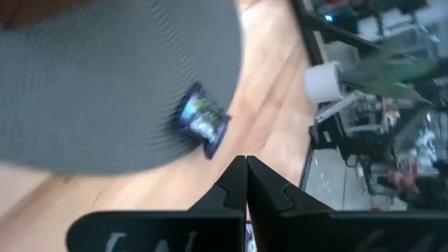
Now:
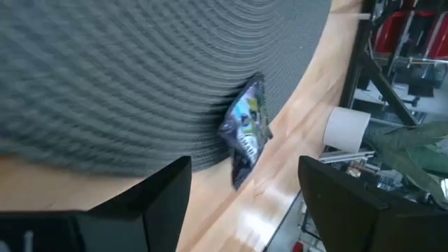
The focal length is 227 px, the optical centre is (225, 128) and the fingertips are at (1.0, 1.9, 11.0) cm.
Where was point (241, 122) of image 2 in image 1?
[192, 118]
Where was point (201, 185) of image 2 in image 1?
[188, 168]
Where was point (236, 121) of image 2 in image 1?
[187, 119]
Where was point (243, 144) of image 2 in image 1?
[198, 130]
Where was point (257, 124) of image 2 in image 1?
[207, 115]
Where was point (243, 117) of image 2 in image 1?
[193, 114]
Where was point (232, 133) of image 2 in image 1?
[188, 127]
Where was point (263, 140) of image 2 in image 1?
[223, 122]
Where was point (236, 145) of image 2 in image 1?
[196, 134]
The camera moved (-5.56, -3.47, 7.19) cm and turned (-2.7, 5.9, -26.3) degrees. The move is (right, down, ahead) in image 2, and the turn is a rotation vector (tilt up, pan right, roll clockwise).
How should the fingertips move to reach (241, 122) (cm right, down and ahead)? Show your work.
Same point in image 1: (192, 118)
Lens distortion: small
Without the rotation = (192, 118) rotated by (2.7, -5.9, 26.3) degrees = (179, 88)
Disparity in x = 179 - 241 = -62 px
Pixels from centre = 179 - 225 = -46 px
Depth = (focal length · move right - pixels from centre · move ahead) / disparity = (227 · (-5.56) - (-46) · 7.19) / (-62) = (-1262.12 - (-330.74)) / (-62) = -931.38 / (-62) = 15.0 cm
Right of the camera = (x - centre x) · depth / focal length = (241 - 225) · 15.0 / 227 = 1.1 cm
Down from the camera = (y - centre y) · depth / focal length = (122 - 128) · 15.0 / 227 = -0.4 cm
Offset = (right, down, depth) - fingertips = (1.1, -0.4, 15.0) - (1.0, 1.9, 11.0) = (0.1, -2.3, 4.0) cm
Between the fingers? no
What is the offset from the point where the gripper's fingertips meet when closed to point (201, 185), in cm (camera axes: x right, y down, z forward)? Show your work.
Same point in image 1: (188, 168)
Lens distortion: small
Without the rotation = (188, 168) rotated by (2.7, -5.9, 26.3) degrees = (153, 132)
Disparity in y = 132 - 185 = -53 px
Pixels from centre = 132 - 128 = 4 px
Depth = (focal length · move down - pixels from centre · move ahead) / disparity = (227 · (-3.47) - 4 · 7.19) / (-53) = (-787.69 - 28.76) / (-53) = -816.45 / (-53) = 15.4 cm
Right of the camera = (x - centre x) · depth / focal length = (201 - 225) · 15.4 / 227 = -1.6 cm
Down from the camera = (y - centre y) · depth / focal length = (185 - 128) · 15.4 / 227 = 3.9 cm
Offset = (right, down, depth) - fingertips = (-1.6, 3.9, 15.4) - (1.0, 1.9, 11.0) = (-2.6, 2.0, 4.4) cm
Between the fingers? no
